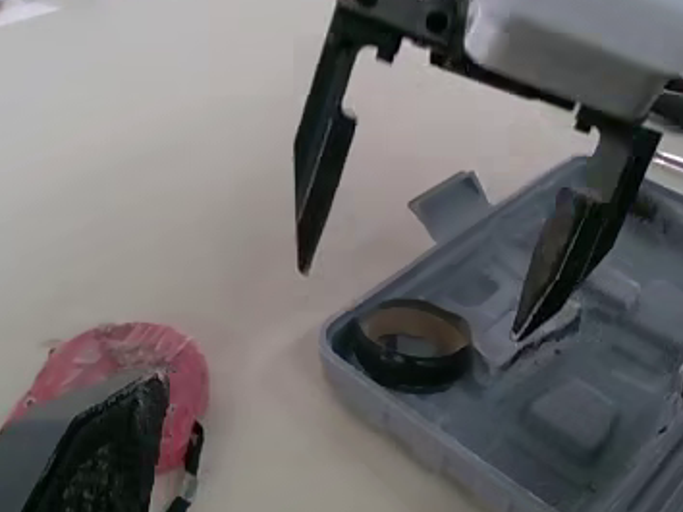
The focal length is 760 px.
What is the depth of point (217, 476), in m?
0.23
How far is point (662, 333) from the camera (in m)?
0.29
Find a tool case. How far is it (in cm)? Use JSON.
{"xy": [568, 435], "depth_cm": 24.6}
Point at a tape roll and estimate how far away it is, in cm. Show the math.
Pixel: (413, 344)
Opposite edges: (354, 346), (471, 346)
Size in pixels = 471 - 354 = 117 px
Actual size ≈ 4.1 cm
Depth = focal length × actual size / size in pixels = 760 × 4.1 / 117 = 26.6 cm
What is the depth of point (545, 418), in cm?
25.1
